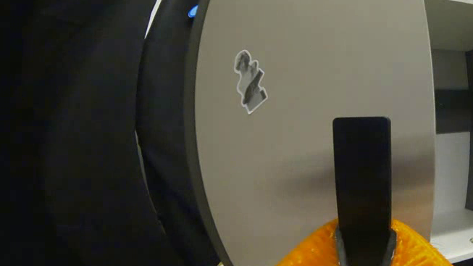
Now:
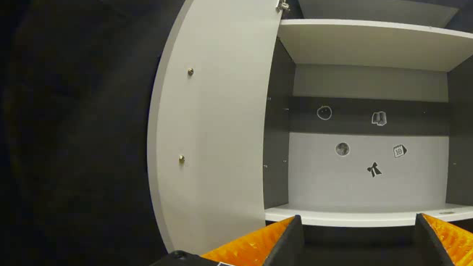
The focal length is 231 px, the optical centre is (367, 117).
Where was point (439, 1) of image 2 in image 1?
out of view
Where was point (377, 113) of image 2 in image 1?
hidden
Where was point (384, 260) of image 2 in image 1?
out of view
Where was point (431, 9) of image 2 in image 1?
out of view
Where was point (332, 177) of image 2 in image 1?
hidden
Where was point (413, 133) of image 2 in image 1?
hidden
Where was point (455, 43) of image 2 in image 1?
out of view
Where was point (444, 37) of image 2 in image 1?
out of view
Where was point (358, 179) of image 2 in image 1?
hidden
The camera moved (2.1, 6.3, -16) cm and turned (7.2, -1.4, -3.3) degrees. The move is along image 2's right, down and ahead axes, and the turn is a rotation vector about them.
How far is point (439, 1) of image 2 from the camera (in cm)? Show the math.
Match in image 1: out of view, so can't triangulate
Depth ≈ 53.6 cm
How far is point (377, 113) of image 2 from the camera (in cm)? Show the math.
Match in image 1: hidden, so can't triangulate
Depth ≈ 72.4 cm
